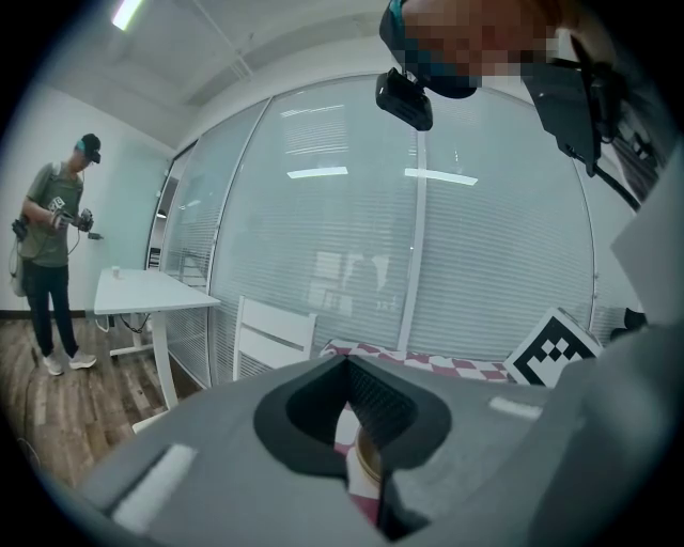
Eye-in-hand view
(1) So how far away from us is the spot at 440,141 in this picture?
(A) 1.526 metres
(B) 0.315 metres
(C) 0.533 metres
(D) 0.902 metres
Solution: C
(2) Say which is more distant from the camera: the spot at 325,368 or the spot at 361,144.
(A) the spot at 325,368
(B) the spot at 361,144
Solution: B
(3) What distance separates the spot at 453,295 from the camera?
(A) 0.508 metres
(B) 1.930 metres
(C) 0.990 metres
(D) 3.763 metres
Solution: A
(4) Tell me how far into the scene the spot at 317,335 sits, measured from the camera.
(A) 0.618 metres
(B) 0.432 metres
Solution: A
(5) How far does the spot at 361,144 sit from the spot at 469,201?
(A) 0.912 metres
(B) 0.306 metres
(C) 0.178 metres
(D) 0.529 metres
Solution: D
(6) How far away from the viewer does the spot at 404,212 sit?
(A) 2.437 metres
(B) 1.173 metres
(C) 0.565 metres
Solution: C
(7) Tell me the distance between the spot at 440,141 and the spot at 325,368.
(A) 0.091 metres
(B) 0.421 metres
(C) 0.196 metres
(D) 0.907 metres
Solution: D
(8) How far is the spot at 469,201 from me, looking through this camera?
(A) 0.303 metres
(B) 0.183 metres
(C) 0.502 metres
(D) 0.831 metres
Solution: C
